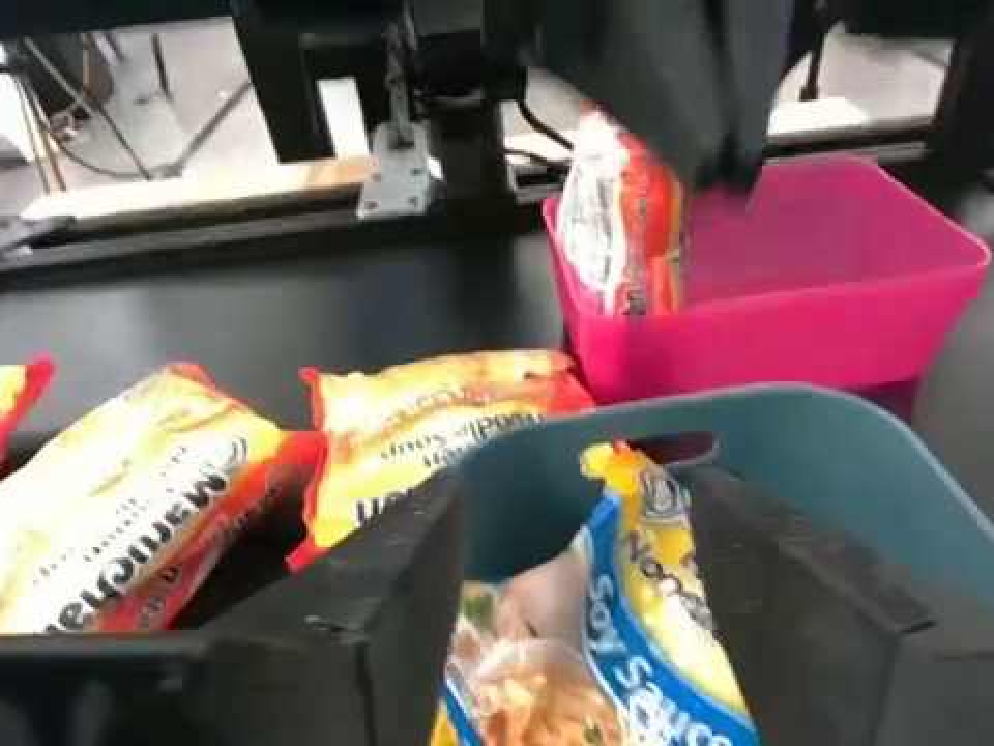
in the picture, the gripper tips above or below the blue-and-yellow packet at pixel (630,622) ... above
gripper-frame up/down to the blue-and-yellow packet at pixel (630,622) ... 2.6 inches down
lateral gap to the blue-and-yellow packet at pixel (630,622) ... 0.7 inches right
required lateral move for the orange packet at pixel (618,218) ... right
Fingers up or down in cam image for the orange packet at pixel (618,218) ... up
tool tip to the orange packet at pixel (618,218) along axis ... 7.3 inches
